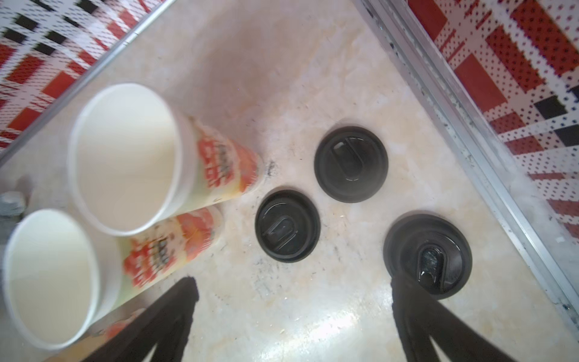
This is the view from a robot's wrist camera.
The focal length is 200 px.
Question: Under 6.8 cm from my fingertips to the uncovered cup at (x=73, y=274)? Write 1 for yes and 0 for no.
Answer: 0

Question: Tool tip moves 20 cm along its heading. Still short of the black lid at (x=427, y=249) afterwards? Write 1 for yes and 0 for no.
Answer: 0

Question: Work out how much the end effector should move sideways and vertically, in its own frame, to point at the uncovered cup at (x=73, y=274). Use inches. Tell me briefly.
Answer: It's 6.3 in left and 1.5 in down.

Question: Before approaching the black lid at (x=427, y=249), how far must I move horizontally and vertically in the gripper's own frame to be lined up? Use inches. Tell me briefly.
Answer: You'd move 5.8 in right and 3.1 in down.

